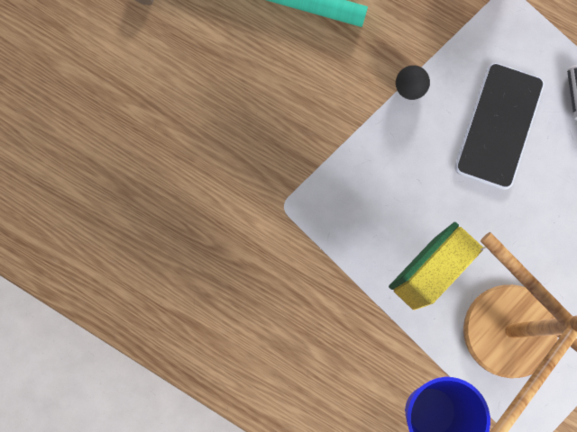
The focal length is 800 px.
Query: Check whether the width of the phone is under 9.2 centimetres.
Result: Yep
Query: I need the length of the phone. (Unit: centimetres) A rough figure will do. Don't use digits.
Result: Fourteen centimetres
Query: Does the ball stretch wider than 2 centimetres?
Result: Yep
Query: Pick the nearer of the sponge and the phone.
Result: The sponge
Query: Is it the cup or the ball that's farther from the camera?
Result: The ball
